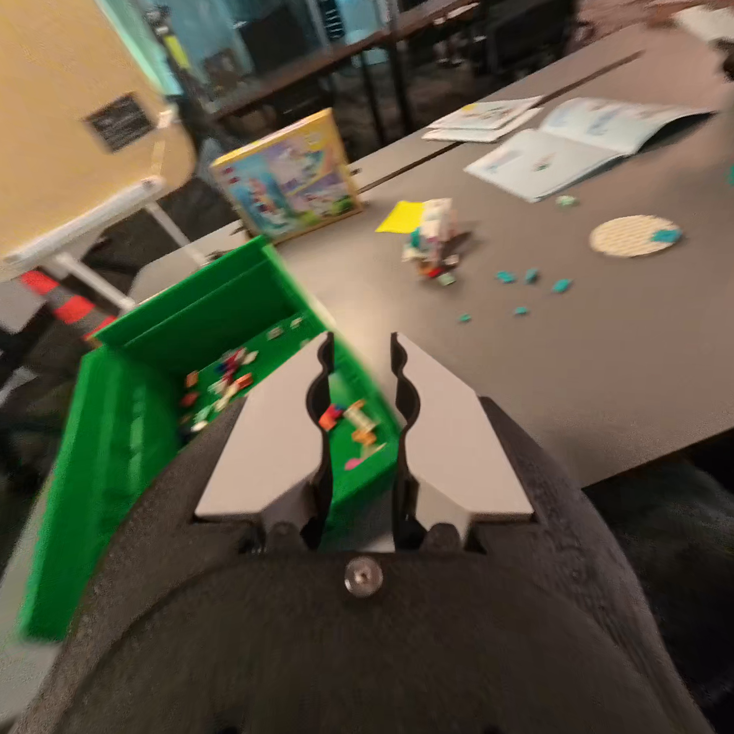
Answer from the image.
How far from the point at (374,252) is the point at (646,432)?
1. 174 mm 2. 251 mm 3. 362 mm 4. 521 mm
3.
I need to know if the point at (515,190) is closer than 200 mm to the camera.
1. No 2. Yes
1.
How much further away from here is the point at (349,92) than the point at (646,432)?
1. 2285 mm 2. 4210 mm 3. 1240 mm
2.
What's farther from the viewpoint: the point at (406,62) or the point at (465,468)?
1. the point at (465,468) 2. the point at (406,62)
2.
